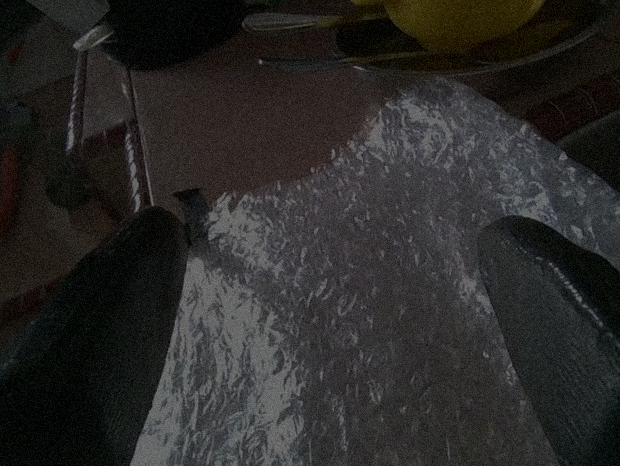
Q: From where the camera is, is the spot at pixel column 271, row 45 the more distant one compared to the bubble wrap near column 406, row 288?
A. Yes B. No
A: A.
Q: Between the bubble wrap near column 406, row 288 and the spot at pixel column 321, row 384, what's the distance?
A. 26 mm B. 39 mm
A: B.
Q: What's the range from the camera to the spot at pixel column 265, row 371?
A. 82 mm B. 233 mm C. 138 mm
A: C.
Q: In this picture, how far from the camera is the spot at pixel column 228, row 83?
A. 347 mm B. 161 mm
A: A.
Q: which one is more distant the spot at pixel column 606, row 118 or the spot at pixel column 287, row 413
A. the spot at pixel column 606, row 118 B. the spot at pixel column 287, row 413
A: A.
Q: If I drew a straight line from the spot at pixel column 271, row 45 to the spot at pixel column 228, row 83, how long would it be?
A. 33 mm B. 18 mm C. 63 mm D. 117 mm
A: C.
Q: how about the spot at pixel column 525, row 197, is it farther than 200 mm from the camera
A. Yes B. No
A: B.
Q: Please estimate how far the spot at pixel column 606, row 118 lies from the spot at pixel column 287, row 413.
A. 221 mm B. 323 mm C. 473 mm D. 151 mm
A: A.
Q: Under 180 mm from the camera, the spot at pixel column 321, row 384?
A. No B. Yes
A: B.
